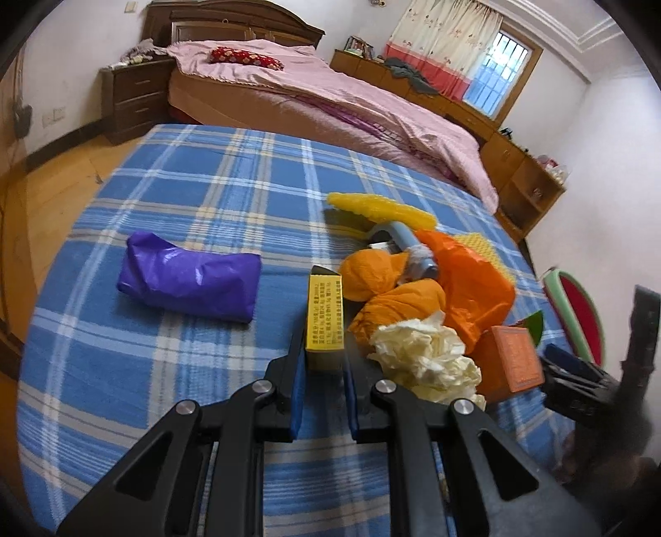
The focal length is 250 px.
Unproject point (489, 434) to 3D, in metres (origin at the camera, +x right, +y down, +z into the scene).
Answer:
(0.045, 0.044, 0.049)

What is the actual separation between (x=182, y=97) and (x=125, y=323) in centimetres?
157.2

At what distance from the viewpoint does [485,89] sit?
7.315 ft

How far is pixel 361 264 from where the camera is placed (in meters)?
0.147

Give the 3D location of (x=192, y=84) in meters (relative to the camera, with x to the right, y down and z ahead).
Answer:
(-0.734, -1.030, 0.947)

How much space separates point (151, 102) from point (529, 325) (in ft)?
6.103

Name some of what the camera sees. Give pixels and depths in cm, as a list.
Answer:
- table [207, 186]: 18.5 cm
- yellow box [325, 318]: 10.8 cm

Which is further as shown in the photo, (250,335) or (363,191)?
(363,191)

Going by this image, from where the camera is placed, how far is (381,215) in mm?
180

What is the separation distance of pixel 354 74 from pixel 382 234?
349.3cm

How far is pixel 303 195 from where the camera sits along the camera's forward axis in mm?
217

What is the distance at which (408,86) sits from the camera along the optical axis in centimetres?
234.9

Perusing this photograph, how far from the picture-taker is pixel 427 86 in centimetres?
225.0

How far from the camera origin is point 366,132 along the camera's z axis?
81.0cm

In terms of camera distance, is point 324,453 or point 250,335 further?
point 250,335

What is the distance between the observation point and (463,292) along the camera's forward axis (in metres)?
0.138

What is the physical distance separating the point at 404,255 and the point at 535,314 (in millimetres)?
161
